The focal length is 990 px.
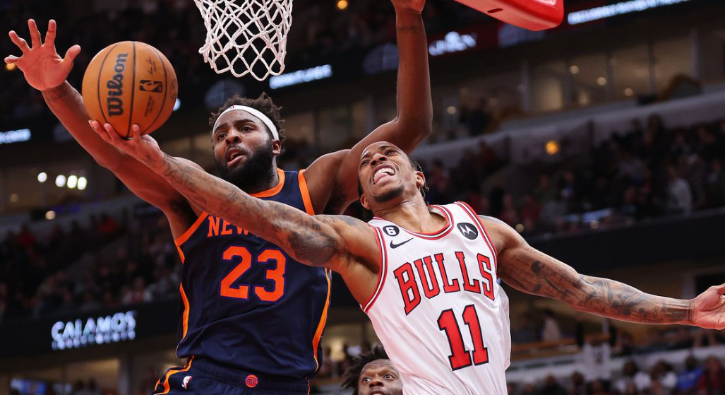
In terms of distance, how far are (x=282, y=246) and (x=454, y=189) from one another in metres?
14.3

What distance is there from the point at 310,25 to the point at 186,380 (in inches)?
797

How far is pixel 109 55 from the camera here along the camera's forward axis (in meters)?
4.31

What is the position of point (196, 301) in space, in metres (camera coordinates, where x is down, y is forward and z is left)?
(0.49, 4.70, 0.79)

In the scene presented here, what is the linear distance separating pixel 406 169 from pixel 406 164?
26mm

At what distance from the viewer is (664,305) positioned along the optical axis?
4.61m

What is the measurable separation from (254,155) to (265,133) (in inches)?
6.5

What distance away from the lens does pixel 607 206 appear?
15.7 m

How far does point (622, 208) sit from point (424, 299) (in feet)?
39.0

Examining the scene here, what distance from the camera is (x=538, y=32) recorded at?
21.1 metres

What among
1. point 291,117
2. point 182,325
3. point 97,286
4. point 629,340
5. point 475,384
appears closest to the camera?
point 475,384

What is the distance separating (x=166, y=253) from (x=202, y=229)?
1542 centimetres

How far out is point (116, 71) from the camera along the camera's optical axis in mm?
4219

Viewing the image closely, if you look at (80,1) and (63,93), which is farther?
(80,1)

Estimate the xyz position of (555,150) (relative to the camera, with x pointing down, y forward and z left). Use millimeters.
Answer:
(-933, 19484, -3802)

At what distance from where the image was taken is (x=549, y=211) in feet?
54.0

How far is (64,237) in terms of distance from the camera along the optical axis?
22.9 meters

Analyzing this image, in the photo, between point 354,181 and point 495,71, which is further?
point 495,71

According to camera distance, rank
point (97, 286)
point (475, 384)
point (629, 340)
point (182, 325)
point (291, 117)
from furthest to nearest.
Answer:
point (291, 117) > point (97, 286) > point (629, 340) > point (182, 325) > point (475, 384)

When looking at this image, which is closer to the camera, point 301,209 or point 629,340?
point 301,209

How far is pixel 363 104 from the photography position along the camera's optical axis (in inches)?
970

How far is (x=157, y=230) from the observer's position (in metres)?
21.6

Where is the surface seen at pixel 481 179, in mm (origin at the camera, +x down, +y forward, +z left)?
(-348, 18719, -2248)
